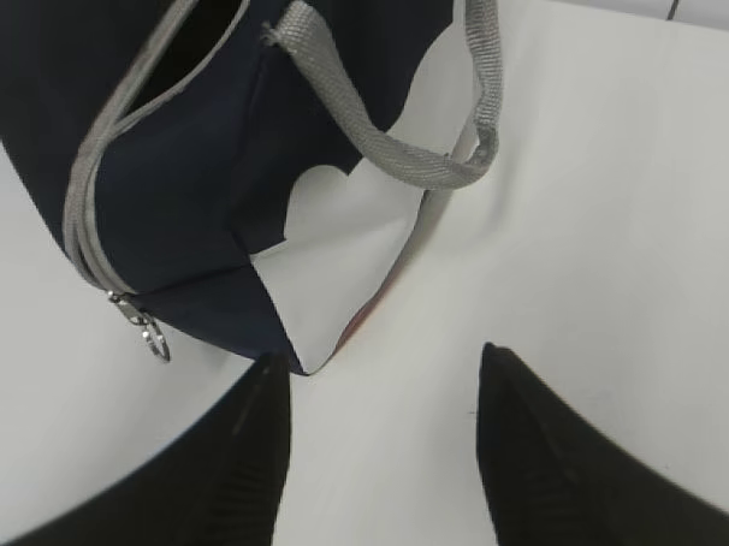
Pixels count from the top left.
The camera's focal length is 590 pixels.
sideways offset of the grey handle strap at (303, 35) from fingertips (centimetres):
2 to the left
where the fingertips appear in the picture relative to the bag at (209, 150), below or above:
below
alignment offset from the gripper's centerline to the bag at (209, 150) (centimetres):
5 to the left, 3 up
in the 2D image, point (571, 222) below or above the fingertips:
above
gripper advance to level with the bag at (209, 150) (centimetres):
9
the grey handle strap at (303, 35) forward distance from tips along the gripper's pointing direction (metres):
0.10
